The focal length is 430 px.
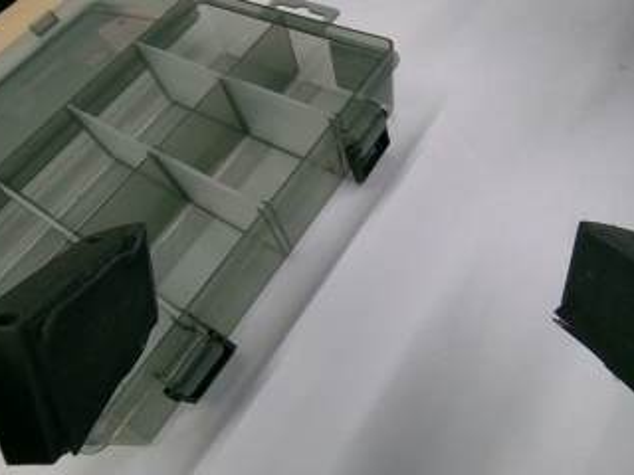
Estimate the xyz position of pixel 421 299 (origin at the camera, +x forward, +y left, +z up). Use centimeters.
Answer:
(17.6, -4.3, -2.6)

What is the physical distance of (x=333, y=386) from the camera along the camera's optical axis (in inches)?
6.55

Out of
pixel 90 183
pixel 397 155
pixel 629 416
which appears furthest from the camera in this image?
pixel 90 183

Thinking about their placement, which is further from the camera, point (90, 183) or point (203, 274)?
point (90, 183)

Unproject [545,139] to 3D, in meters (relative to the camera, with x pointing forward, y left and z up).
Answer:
(0.200, -0.109, 0.047)

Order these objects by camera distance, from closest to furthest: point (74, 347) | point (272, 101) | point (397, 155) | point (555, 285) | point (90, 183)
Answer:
point (74, 347)
point (555, 285)
point (272, 101)
point (397, 155)
point (90, 183)

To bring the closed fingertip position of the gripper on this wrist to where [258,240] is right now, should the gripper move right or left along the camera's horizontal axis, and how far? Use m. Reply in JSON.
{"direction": "left", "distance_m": 0.035}

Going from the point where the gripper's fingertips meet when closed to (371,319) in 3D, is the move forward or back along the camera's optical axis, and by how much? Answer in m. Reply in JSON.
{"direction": "forward", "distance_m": 0.065}

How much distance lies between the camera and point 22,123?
27.7 cm

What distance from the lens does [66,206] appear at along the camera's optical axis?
0.236 metres

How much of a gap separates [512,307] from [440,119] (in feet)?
0.335

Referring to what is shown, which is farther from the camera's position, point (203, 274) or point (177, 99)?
point (177, 99)

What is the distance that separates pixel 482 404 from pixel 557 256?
0.069m

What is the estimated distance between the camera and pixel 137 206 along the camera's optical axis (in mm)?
193

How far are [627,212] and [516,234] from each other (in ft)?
0.153

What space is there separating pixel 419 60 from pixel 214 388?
200 millimetres

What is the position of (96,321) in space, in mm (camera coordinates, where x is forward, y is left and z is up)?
(72, 37, -14)

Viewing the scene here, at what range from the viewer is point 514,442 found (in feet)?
0.480

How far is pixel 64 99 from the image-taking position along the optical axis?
281 mm

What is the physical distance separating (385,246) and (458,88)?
0.101 metres

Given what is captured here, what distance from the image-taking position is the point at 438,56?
238 millimetres

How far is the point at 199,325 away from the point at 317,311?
51mm

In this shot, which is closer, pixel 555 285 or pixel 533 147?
pixel 555 285

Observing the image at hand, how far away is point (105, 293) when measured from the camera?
7.5 cm

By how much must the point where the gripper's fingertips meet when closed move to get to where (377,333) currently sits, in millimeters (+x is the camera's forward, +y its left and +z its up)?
(62, -11, -37)

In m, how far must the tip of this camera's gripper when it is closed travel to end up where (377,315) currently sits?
0.073

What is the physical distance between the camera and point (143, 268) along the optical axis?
0.084 meters
